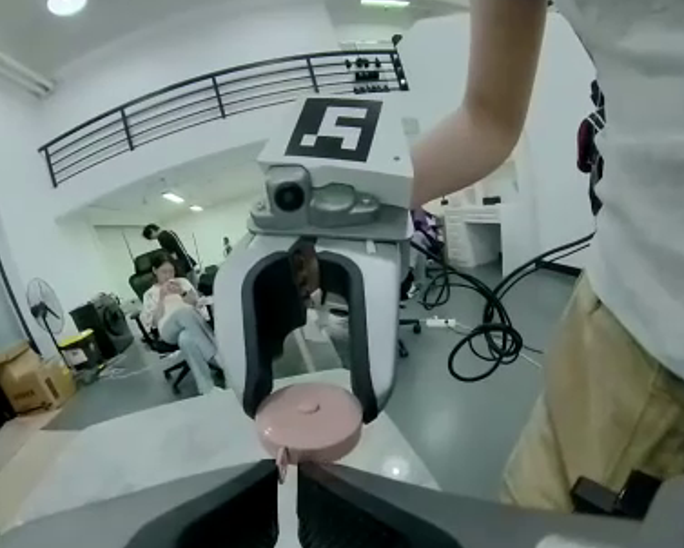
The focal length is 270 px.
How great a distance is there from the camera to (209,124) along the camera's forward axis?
3.664m

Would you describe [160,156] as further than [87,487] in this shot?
Yes

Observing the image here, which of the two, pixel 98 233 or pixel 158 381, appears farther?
pixel 98 233

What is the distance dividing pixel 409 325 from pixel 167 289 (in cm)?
199.9

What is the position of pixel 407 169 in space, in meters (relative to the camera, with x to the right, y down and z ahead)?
(0.036, -0.058, 0.153)

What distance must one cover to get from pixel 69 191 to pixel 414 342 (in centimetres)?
526.1

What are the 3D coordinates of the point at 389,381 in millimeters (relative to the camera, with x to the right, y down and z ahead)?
(22, 48, 118)

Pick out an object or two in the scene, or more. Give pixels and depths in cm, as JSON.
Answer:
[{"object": "pink case", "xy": [307, 418], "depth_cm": 10.7}]

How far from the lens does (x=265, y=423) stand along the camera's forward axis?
0.339ft

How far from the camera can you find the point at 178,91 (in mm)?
3523

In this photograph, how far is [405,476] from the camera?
25.5 cm

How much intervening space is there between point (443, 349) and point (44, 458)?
309.9 cm

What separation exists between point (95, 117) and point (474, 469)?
232.82 inches

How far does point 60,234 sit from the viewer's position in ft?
10.020

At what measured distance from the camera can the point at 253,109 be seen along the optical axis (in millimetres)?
3917

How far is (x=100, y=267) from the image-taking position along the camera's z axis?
397.3cm

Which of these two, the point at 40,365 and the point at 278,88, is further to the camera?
the point at 278,88

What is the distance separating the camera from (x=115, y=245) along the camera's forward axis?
4707mm
